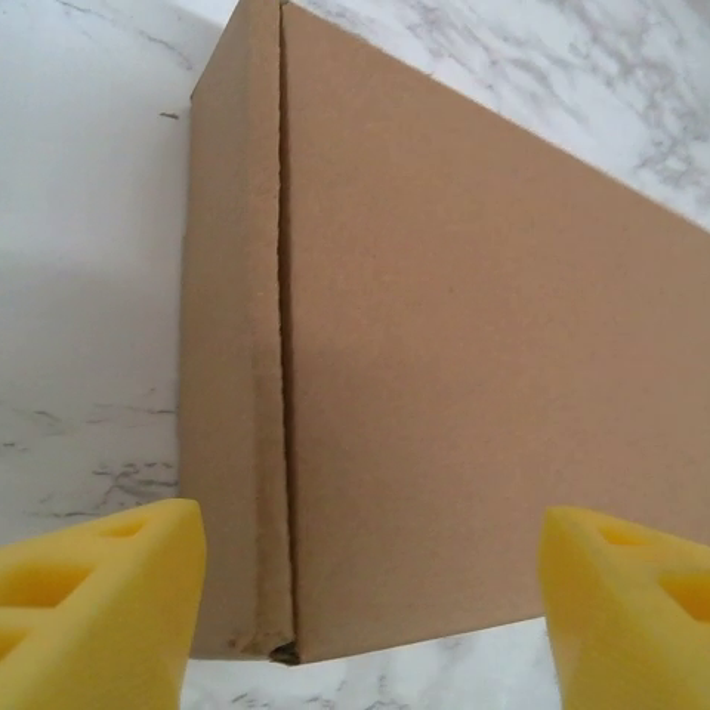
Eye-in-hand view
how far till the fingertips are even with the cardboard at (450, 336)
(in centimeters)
That'd be 7.1cm.
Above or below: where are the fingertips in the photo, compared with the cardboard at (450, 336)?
In the photo, the fingertips are below the cardboard at (450, 336).
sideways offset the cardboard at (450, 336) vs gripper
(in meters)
Approximately 0.020m right.
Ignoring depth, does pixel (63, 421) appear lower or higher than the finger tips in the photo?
Pixel (63, 421) is higher in the photo.
